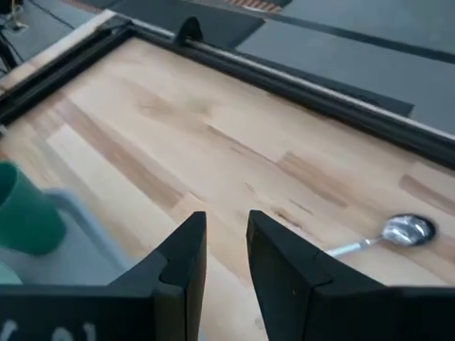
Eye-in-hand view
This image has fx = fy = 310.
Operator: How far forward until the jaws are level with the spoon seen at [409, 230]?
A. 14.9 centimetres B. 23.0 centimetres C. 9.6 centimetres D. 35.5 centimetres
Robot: A
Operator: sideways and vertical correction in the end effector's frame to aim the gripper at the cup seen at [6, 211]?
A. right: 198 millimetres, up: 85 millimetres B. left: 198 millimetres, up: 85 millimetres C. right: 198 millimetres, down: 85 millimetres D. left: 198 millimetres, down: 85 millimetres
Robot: D
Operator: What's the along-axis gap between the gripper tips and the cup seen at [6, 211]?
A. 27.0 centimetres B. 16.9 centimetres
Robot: B
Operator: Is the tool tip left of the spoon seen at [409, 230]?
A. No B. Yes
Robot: B
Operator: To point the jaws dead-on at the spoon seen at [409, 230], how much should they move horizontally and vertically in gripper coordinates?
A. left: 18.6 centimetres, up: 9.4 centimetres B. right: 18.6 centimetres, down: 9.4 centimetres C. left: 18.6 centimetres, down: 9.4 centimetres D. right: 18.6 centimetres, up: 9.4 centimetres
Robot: B
